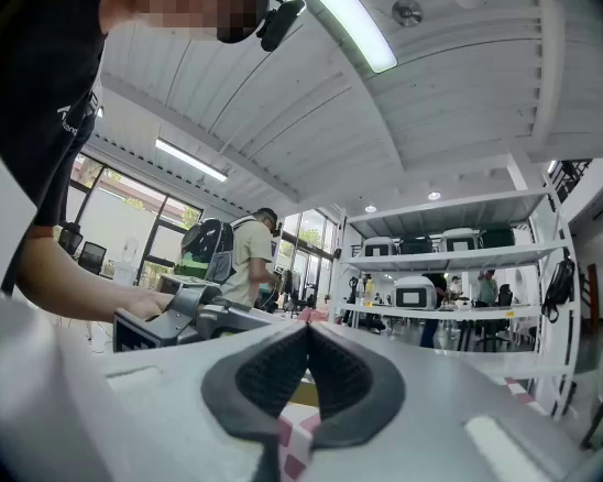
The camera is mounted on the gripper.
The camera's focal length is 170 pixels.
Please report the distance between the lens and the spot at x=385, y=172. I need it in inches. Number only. 93.0
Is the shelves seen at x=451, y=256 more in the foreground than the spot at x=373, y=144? yes
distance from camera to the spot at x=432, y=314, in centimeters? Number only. 98.1
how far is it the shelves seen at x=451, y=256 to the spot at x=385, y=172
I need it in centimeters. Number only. 182.7
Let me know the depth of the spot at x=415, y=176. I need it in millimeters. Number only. 2095
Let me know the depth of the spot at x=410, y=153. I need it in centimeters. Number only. 198.2
